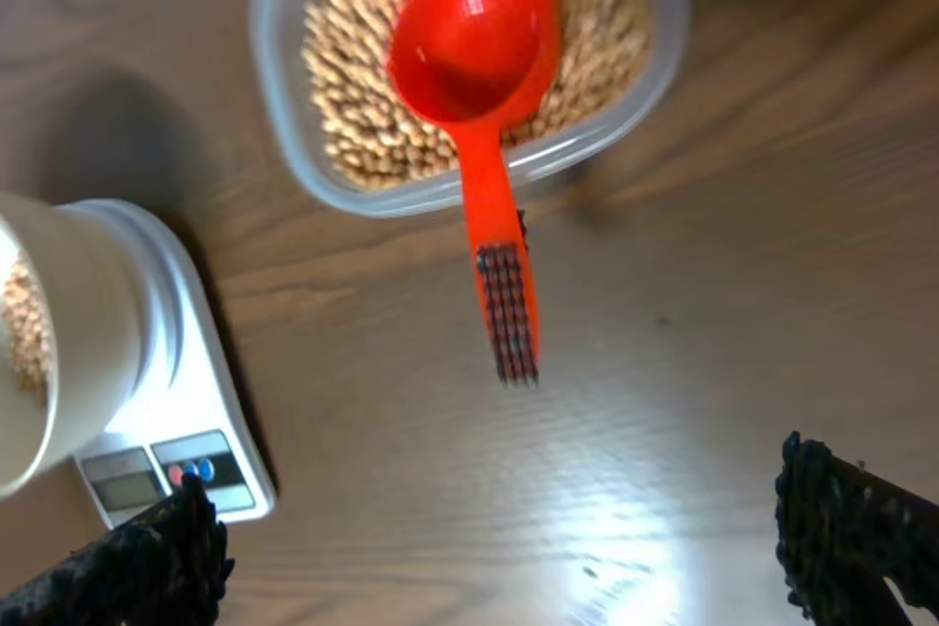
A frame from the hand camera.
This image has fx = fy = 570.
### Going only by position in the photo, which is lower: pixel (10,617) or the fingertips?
Pixel (10,617) is lower in the photo.

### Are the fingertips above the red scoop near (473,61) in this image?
No.

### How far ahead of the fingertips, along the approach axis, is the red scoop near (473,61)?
Counting only the direction the gripper points, the red scoop near (473,61) is ahead of the jaw tips by 6.7 inches.

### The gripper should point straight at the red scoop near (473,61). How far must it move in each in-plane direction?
To line the gripper up with the red scoop near (473,61), it should move 0.1 inches left and 2.7 inches up.

